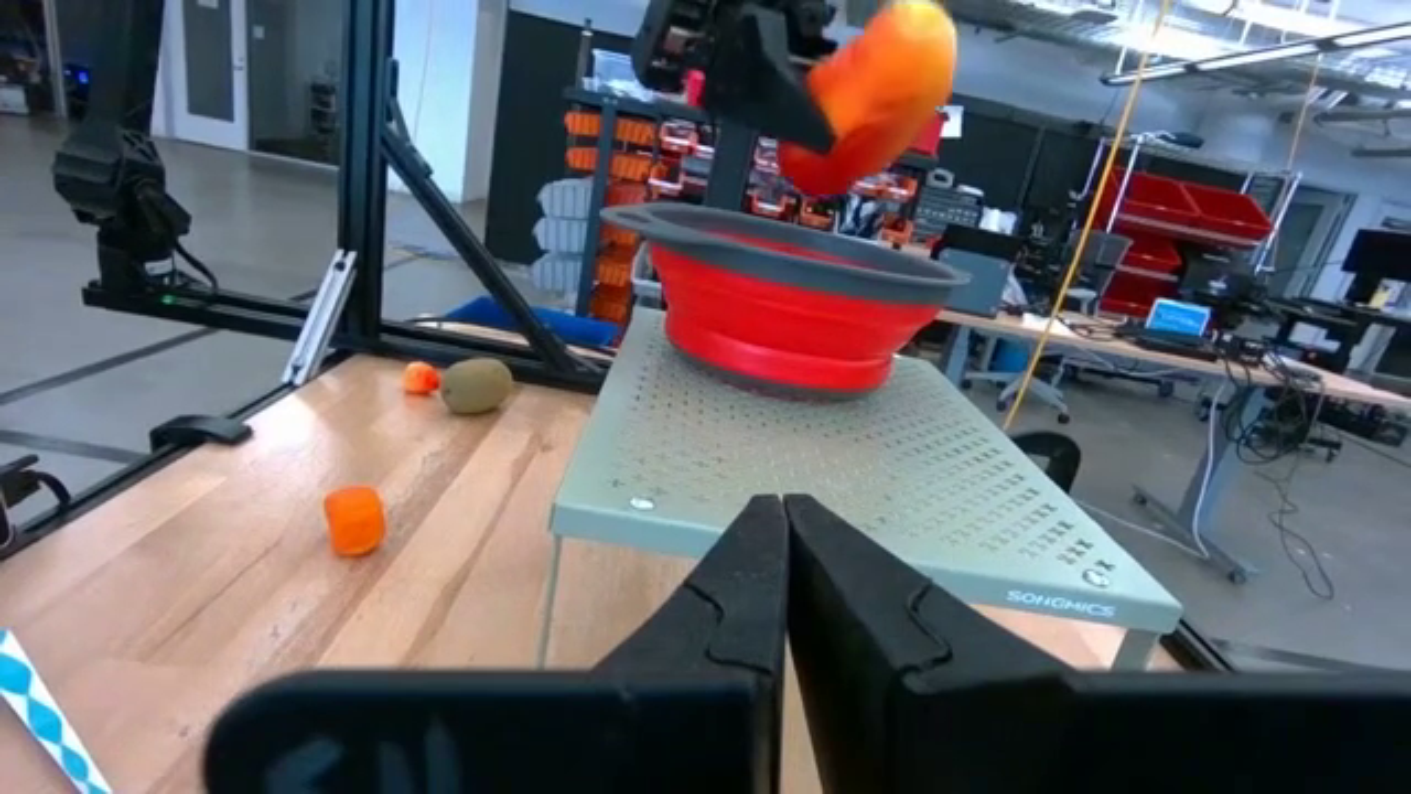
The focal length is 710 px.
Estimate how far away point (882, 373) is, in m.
0.416
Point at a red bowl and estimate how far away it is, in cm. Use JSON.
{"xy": [801, 301], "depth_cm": 35.4}
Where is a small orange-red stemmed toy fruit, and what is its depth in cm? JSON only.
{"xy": [878, 87], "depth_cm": 33.1}
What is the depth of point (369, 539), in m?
0.438
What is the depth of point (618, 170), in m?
2.626
